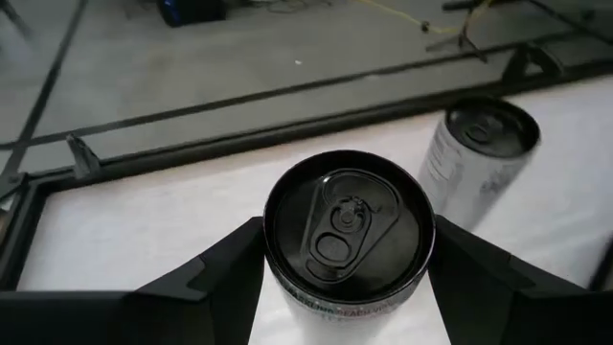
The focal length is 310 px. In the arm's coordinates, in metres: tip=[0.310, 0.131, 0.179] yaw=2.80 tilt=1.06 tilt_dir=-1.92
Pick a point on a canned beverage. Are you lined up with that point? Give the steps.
Canned beverage: pixel (345, 225)
Spot straight below the gripper: (337, 229)
Offset right in the image ≈ 0.001 m
Offset up in the image ≈ -0.006 m
Image right, in the arm's axes = (cos(yaw), sin(yaw)) = (cos(2.80), sin(2.80)) = (-0.942, 0.335)
Image up, in the arm's axes = (-sin(yaw), cos(yaw)) = (-0.335, -0.942)
Move = offset right × image right + offset up × image up = 0.001 × (-0.942, 0.335) + (-0.006) × (-0.335, -0.942) = (0.001, 0.006) m
Target = tip + move = (0.310, 0.131) + (0.001, 0.006) = (0.311, 0.137) m
Length of the move = √(0.001² + 0.006²) = 0.006 m
Lined up (within 0.02 m)? 0.006 < 0.02, so yes
